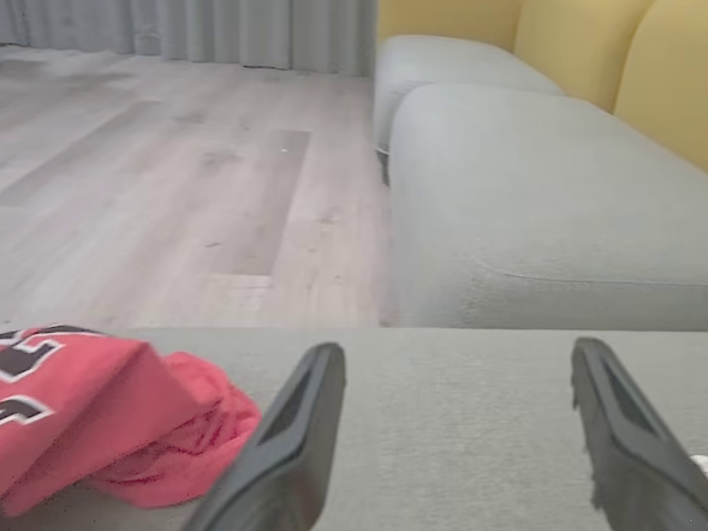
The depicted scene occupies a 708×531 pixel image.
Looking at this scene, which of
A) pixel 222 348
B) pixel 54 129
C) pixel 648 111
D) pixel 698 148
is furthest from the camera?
pixel 54 129

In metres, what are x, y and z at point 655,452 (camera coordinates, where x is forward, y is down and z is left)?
(0.071, 0.025, -0.040)

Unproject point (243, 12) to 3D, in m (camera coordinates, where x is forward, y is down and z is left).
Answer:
(3.546, -1.421, 0.604)

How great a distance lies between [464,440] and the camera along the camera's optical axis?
33.3 centimetres

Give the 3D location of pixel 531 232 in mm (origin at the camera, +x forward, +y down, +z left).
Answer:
(695, -41, -215)

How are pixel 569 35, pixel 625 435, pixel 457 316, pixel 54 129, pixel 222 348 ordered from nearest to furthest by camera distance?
pixel 625 435
pixel 222 348
pixel 457 316
pixel 569 35
pixel 54 129

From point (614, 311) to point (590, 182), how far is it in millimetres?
283

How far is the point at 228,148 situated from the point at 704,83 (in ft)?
4.97

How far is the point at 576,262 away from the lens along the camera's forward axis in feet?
2.14

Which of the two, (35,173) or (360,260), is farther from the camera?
(35,173)

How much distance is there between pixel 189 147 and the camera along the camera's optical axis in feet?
6.99

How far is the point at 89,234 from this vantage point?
1455 millimetres

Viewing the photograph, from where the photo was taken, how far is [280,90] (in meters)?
3.07

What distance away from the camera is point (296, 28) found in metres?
3.58

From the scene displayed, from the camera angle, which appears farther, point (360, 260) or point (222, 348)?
point (360, 260)

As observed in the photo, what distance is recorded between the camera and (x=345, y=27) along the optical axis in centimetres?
358.4

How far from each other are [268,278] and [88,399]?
105.0 cm

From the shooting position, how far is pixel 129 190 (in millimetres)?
1723

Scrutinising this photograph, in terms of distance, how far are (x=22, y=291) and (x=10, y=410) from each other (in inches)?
43.46

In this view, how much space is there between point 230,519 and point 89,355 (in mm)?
224

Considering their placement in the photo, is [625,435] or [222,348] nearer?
[625,435]

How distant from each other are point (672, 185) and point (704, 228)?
17.9 centimetres

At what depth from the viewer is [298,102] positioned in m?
2.86
